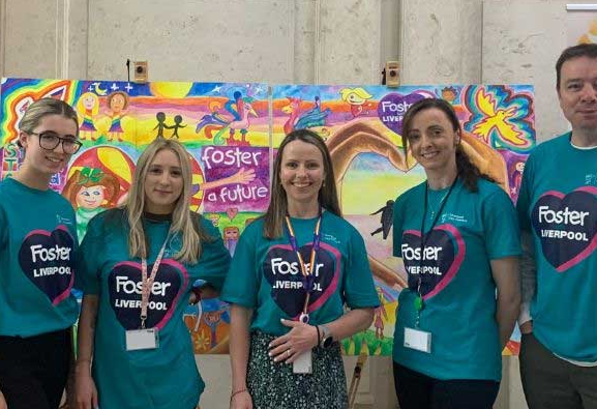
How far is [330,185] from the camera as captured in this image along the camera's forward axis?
2.11 m

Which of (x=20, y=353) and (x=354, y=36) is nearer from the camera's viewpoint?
(x=20, y=353)

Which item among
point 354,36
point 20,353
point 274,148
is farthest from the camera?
point 354,36

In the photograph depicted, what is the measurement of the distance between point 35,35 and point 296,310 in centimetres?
235

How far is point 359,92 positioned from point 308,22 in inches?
34.2

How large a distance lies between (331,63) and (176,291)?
73.3 inches

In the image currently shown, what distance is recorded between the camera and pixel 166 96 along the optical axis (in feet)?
9.32

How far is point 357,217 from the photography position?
2.88 metres

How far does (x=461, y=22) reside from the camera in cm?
350

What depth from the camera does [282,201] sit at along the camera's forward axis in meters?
2.07

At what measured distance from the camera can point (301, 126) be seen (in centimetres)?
287

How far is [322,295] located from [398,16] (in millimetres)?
2066

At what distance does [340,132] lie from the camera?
287 centimetres

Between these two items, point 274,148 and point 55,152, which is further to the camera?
point 274,148

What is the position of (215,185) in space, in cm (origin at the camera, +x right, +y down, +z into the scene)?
(-36, -8, 284)

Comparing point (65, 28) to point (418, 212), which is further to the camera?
point (65, 28)

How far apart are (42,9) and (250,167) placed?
1548 mm

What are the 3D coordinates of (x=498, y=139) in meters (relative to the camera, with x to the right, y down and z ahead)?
(0.88, -0.29, 2.84)

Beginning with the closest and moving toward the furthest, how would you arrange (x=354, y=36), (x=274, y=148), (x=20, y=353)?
1. (x=20, y=353)
2. (x=274, y=148)
3. (x=354, y=36)

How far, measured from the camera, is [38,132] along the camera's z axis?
6.60 feet

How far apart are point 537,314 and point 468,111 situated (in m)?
1.18

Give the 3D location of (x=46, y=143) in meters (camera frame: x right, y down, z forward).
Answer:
(-0.77, -0.19, 2.00)

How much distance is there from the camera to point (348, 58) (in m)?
3.48
